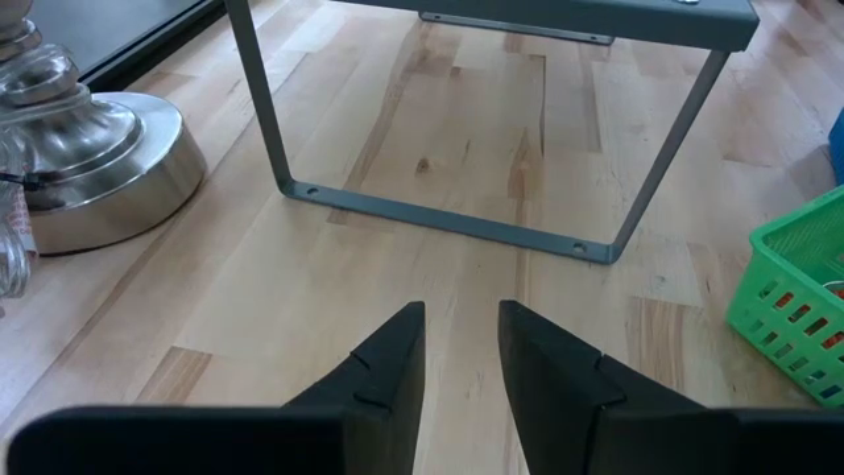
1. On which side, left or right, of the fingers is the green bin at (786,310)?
Right.
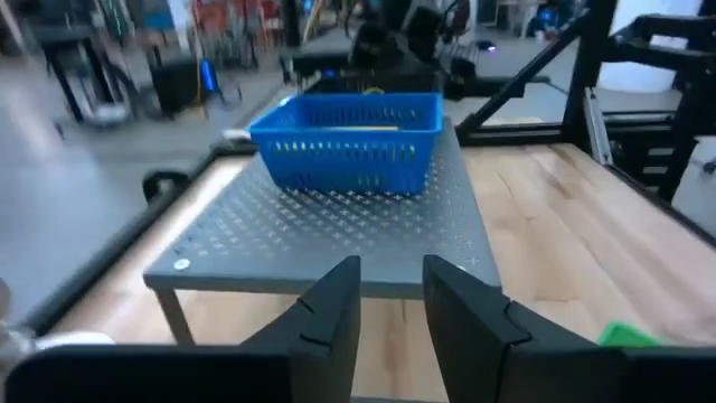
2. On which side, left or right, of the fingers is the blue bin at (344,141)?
Left.
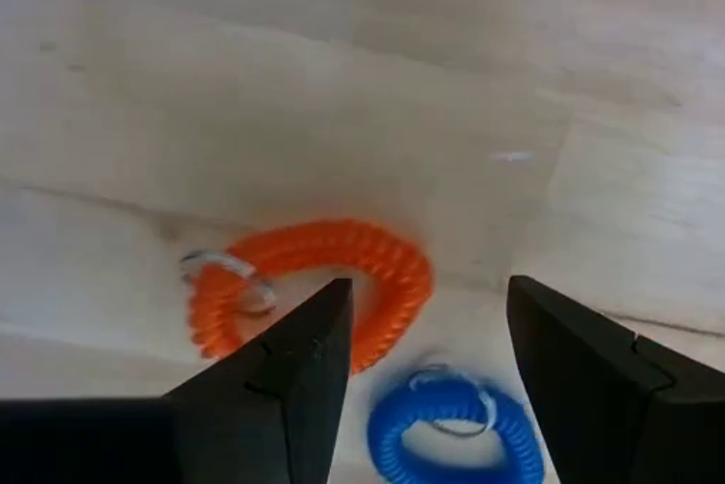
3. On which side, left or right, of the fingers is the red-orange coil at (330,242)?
Left.
